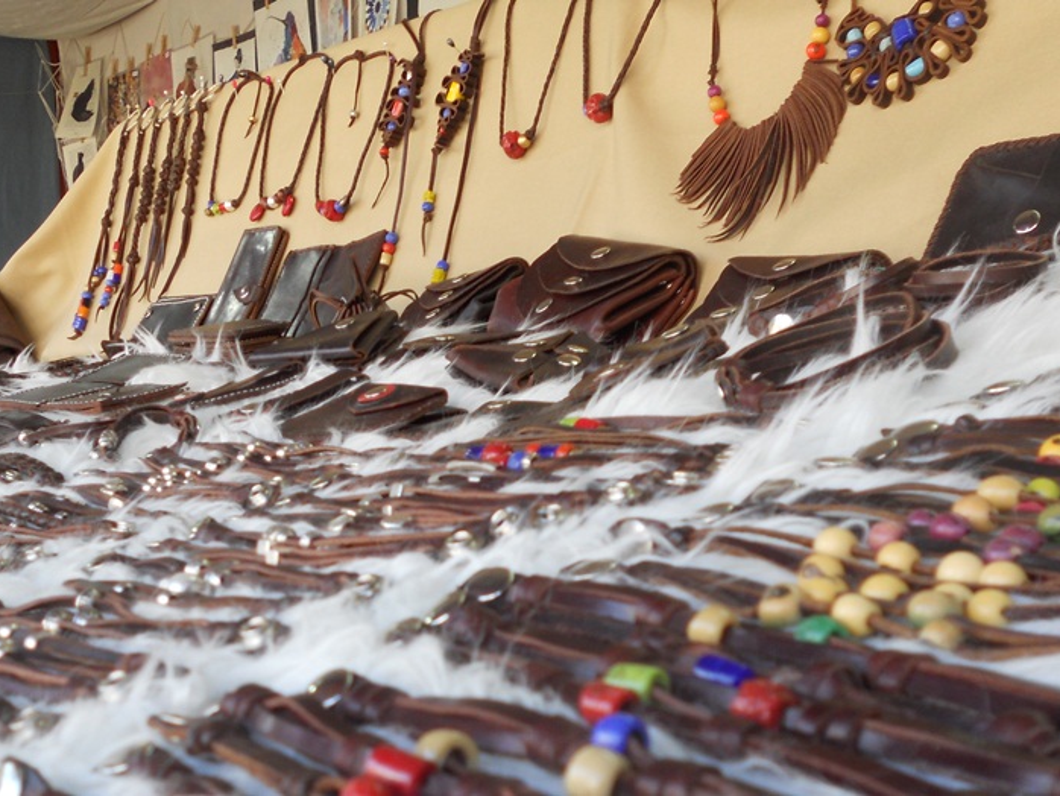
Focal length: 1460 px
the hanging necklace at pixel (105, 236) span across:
0.02 m
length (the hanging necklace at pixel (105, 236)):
0.25 m
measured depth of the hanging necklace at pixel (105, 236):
1.64 m
